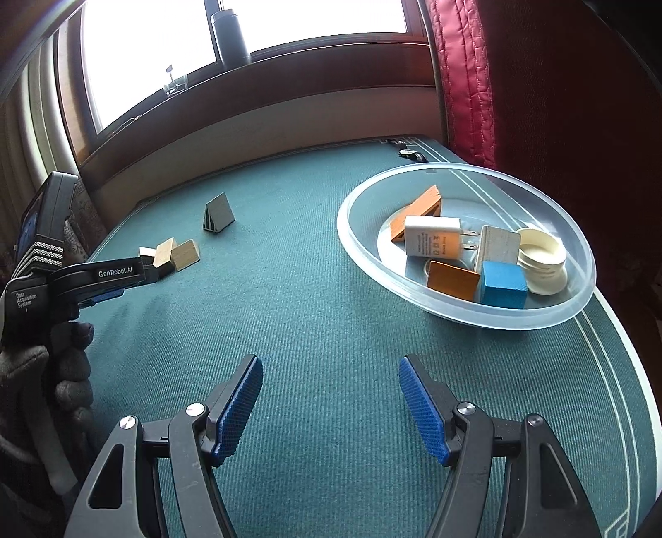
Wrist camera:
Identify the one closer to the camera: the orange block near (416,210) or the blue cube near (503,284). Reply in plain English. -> Comparing how far the orange block near (416,210) and the blue cube near (503,284) are from the camera, the nearer is the blue cube.
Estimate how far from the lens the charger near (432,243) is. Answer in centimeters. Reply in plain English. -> The charger near (432,243) is at a depth of 17.9 centimeters.
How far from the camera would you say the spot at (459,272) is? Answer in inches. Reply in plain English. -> The camera sees the spot at (459,272) at a depth of 5.1 inches.
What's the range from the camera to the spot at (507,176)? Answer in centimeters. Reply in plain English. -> The spot at (507,176) has a depth from the camera of 21.5 centimeters.
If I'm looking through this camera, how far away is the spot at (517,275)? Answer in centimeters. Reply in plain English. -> The camera sees the spot at (517,275) at a depth of 13.1 centimeters.
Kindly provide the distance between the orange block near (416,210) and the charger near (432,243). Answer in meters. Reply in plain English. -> Going straight from the orange block near (416,210) to the charger near (432,243) covers 0.041 meters.
